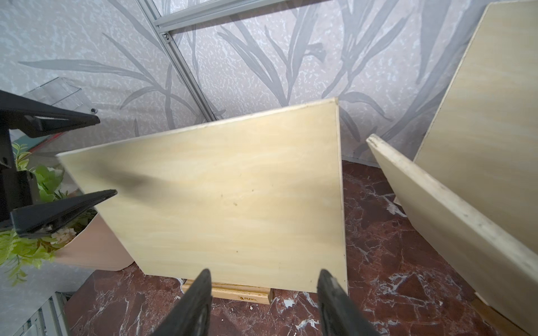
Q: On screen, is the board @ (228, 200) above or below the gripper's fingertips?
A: Above
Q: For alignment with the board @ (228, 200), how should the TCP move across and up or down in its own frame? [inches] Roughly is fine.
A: 2 inches left, 2 inches down
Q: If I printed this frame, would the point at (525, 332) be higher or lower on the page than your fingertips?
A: Lower
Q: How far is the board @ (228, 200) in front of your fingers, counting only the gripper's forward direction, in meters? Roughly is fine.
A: Around 0.14 meters
